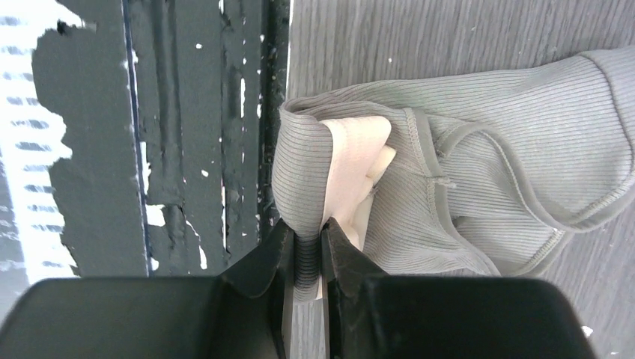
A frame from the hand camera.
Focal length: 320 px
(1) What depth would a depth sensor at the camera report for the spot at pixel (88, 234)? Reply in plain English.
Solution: The camera is separated from the spot at pixel (88, 234) by 16.9 centimeters.
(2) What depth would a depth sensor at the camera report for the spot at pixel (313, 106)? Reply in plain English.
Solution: The camera is separated from the spot at pixel (313, 106) by 14.7 centimeters.
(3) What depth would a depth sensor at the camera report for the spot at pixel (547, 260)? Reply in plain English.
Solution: The camera is separated from the spot at pixel (547, 260) by 17.3 centimeters.
